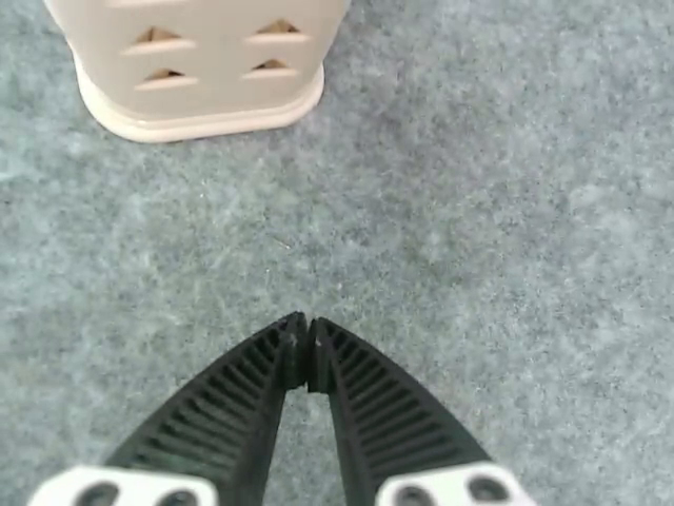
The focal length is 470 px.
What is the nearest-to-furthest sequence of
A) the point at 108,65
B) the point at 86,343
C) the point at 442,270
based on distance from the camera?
the point at 108,65 < the point at 86,343 < the point at 442,270

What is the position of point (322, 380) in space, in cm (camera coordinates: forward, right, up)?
(11.4, -0.6, -3.0)

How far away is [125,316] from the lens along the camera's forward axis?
0.131m

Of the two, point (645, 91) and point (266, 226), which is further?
point (645, 91)

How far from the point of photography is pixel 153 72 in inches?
4.48

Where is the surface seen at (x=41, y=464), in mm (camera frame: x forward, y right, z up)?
(120, -77, -53)

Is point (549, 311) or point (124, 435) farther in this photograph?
point (549, 311)

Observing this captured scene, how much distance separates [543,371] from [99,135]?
15.8 centimetres

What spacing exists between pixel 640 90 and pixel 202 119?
17.3cm

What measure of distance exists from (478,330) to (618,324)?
0.185 ft

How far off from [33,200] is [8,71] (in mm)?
39

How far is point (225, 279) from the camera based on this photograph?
139 millimetres

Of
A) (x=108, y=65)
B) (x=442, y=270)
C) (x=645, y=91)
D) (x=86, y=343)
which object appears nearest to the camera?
(x=108, y=65)

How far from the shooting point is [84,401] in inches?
4.91

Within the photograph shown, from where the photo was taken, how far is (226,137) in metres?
0.147

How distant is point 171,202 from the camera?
0.139 m

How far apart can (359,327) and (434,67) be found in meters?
0.096

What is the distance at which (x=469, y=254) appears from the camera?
161mm

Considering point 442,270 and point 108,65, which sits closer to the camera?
point 108,65

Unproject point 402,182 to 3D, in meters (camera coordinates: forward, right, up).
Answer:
(0.160, 0.018, 0.024)

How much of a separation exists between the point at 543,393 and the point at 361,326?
6.7cm

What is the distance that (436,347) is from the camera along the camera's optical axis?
0.501ft

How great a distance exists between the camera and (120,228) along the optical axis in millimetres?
134
